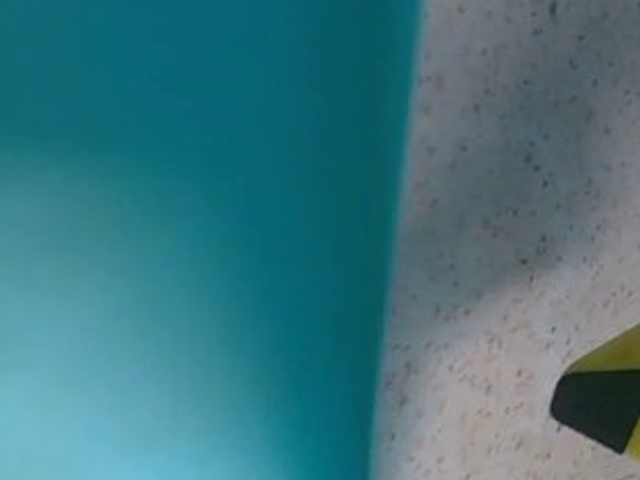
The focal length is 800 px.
> Work out which of the surface at [415, 128] and the surface at [558, 167] is closer to the camera.
The surface at [415, 128].
> Quick check: how far is the surface at [415, 128] from the surface at [7, 253] (centimeters)?
9.6 cm.
> Which is the far one, the surface at [148, 341] or the surface at [360, 355]?
The surface at [360, 355].
> Where along the depth axis is the surface at [7, 253], counting from the camera (centimeters)?
11.3 cm.
> How far apart are the surface at [148, 341] and the surface at [218, 327] in real space, point to point (centimeters)?
1.5 cm.
> Compute the depth of the surface at [255, 478] in camera coordinates. [centimeters]
16.4 cm.
